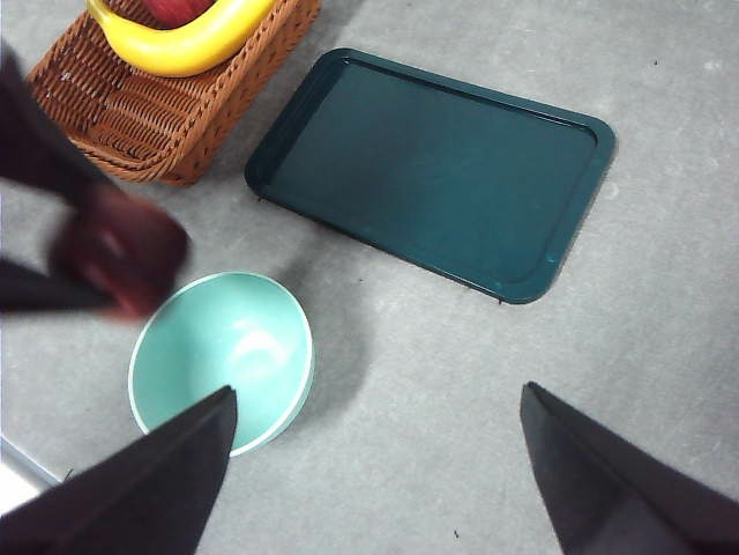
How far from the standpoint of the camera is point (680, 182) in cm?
37.5

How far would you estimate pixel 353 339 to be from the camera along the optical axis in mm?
373

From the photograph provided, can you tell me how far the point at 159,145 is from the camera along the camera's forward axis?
0.471m

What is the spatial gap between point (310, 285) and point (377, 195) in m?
0.089

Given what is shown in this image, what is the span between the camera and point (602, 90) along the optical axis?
0.417 m

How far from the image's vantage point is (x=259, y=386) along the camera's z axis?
37.1 cm

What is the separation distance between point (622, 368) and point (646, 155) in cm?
16.4

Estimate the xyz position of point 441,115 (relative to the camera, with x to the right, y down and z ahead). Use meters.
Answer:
(0.052, -0.134, 0.433)

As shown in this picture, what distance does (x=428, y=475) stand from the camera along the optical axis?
1.077ft

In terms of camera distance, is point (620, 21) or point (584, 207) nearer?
point (584, 207)

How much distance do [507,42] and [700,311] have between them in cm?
27.2

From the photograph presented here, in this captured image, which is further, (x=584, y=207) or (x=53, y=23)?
(x=53, y=23)

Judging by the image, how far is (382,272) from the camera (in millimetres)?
390

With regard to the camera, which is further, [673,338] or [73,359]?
[73,359]

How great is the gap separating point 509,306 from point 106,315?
24.9 centimetres

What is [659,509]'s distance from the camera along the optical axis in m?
0.072

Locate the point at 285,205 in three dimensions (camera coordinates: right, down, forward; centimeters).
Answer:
(-7.6, -5.8, 42.4)

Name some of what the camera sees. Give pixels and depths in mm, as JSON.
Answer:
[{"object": "plum", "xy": [119, 250], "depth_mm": 216}, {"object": "dark green tray", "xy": [432, 169], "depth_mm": 414}]
